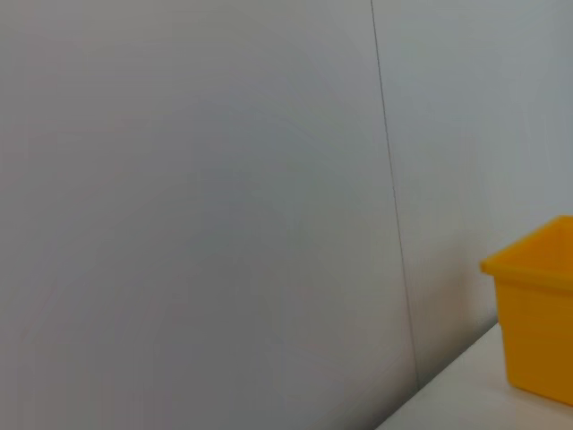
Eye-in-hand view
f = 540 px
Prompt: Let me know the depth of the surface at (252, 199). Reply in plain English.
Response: The distance between the lens and the surface at (252, 199) is 38.4 centimeters.

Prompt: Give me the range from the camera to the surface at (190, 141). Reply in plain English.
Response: From the viewpoint of this photo, the surface at (190, 141) is 34.8 centimeters away.

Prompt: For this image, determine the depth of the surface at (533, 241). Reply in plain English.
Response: The surface at (533, 241) lies at roughly 48.3 centimeters from the camera.

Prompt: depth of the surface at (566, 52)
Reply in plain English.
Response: The distance between the lens and the surface at (566, 52) is 66.8 centimeters.

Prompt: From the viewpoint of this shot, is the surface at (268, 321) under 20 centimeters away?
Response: No.

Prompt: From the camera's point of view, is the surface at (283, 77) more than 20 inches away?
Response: No.

